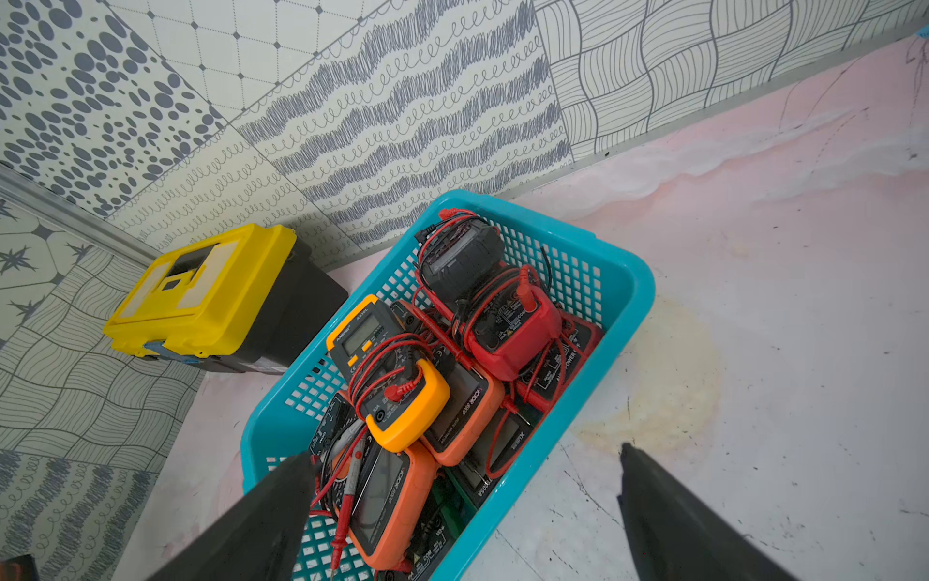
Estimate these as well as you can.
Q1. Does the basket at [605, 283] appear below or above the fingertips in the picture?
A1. In the picture, the basket at [605, 283] is above the fingertips.

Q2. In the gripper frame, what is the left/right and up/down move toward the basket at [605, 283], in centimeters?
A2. The gripper should go 11.5cm to the right and 2.9cm down.

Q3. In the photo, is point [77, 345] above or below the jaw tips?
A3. In the photo, point [77, 345] is above the jaw tips.

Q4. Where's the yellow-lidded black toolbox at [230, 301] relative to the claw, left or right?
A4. Left, that's it.

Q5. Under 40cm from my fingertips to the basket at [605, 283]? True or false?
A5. true

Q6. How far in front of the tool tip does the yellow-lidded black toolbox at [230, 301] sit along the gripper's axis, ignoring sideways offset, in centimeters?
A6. The yellow-lidded black toolbox at [230, 301]: 27.8cm.

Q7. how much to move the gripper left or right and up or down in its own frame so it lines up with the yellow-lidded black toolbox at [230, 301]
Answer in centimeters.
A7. It's 28.1cm to the left and 10.5cm down.

